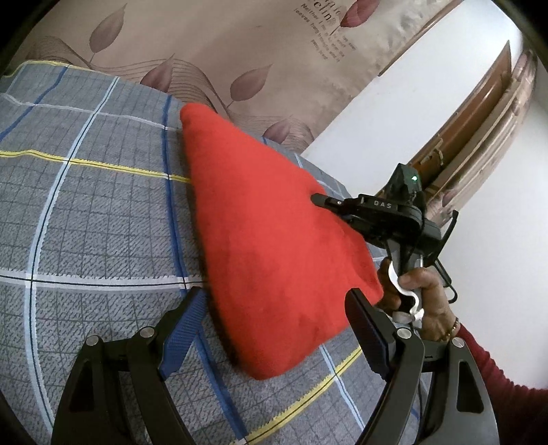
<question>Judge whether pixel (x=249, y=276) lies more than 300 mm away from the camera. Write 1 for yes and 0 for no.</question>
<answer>0</answer>
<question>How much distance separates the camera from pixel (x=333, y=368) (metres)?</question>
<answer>0.153 m</answer>
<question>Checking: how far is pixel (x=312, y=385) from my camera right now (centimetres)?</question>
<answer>12.8 cm</answer>
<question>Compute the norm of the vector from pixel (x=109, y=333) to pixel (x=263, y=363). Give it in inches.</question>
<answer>3.5 in</answer>
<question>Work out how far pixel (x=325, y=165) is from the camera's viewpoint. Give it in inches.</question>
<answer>23.0 in</answer>
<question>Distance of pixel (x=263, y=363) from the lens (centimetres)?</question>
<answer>10.5 cm</answer>
